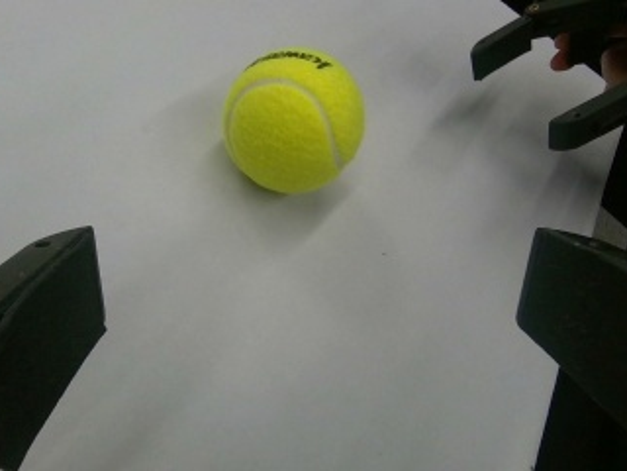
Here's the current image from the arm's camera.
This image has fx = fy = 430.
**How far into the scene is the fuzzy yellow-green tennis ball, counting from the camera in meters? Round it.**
0.17 metres

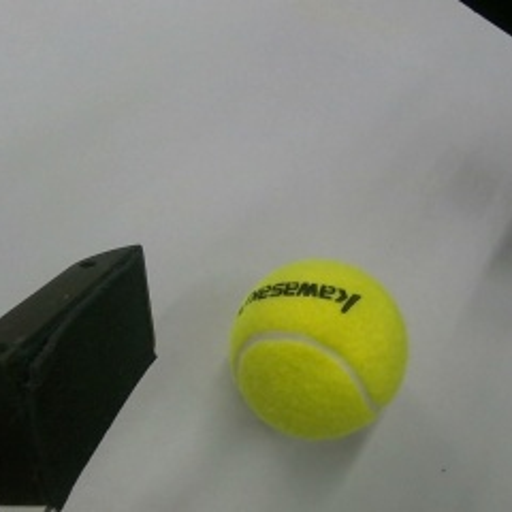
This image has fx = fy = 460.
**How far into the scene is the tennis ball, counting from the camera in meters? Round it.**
0.15 metres

